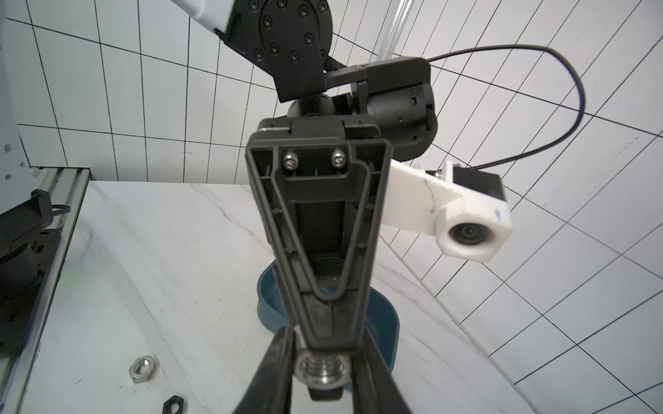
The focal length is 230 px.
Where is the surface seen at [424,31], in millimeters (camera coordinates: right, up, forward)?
(282, 454, 643)

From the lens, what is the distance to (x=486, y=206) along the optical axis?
130 mm

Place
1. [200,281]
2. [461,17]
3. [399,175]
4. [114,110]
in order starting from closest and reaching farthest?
[399,175] < [200,281] < [114,110] < [461,17]

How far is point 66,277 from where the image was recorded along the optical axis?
0.349 metres

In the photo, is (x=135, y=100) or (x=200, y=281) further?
(x=135, y=100)

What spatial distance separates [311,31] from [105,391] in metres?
0.413

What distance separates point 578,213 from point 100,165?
99.2 cm

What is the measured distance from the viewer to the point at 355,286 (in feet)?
0.281

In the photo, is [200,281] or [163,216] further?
[163,216]

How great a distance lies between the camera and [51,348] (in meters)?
0.282

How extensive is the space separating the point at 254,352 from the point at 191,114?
52.7cm

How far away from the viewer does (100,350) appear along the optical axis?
0.973ft

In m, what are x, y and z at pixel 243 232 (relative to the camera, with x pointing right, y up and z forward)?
(-0.190, -0.056, 0.559)

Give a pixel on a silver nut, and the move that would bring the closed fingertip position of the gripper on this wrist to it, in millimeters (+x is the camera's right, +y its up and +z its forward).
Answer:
(320, 371), offset (-1, -2, -15)

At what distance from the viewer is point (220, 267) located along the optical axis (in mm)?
458

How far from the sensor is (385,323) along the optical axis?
446 mm

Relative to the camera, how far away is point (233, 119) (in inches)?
25.02

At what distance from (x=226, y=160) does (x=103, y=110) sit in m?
0.275
